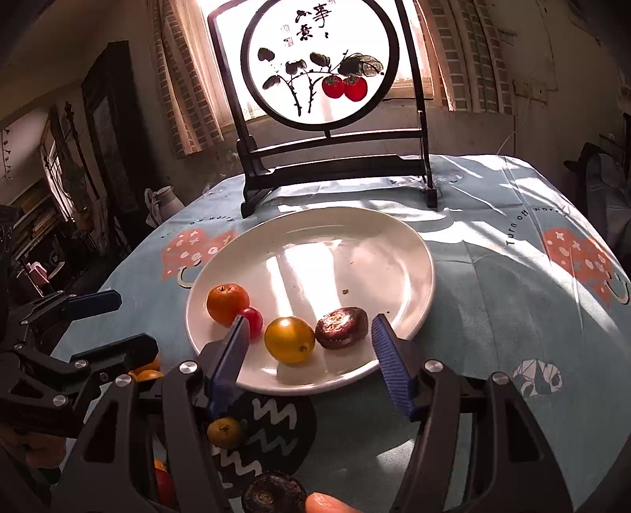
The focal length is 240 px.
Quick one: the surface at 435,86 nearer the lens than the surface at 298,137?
Yes.
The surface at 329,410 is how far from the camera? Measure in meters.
0.152
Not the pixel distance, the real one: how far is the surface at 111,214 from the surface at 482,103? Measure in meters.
2.327
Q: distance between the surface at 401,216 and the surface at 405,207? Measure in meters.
0.027
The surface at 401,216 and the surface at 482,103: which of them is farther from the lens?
surface at 482,103
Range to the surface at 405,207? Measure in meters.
0.352
